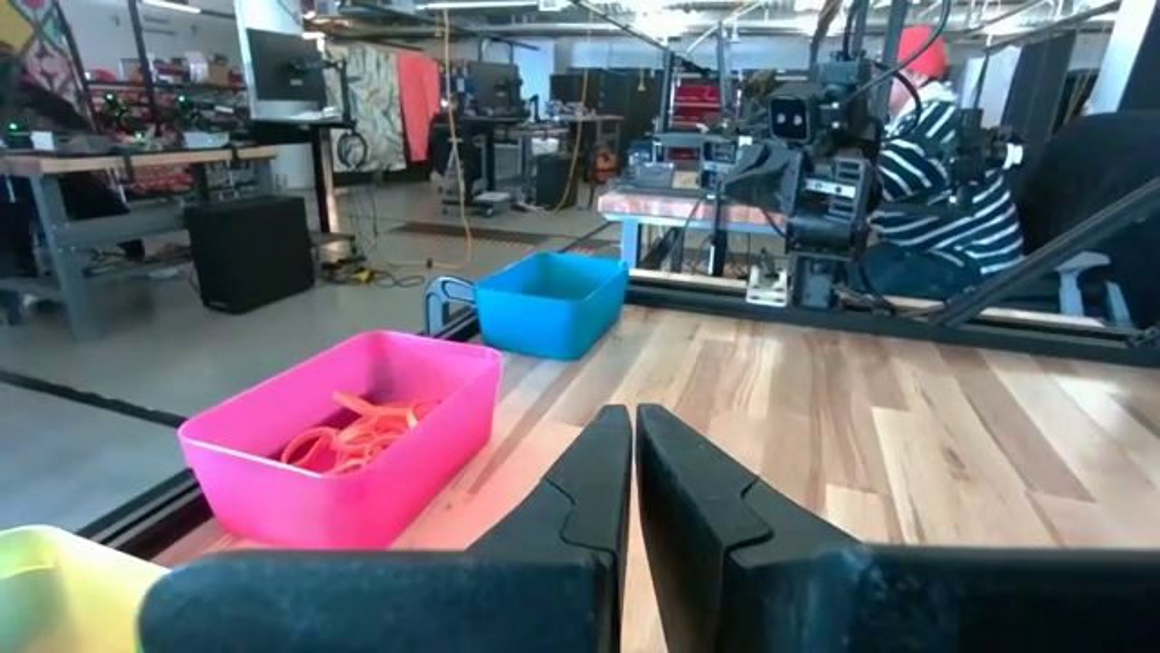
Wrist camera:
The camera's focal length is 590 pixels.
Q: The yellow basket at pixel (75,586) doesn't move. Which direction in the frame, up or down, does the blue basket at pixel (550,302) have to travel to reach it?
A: Down.
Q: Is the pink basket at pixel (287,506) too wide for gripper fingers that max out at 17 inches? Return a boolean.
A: False
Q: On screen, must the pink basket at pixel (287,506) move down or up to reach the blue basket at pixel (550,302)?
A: Up.
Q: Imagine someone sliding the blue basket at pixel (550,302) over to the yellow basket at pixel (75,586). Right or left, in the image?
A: Left.
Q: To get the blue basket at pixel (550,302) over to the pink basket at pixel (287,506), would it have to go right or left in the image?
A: Left.
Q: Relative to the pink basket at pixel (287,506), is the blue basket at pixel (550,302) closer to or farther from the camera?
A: Farther.
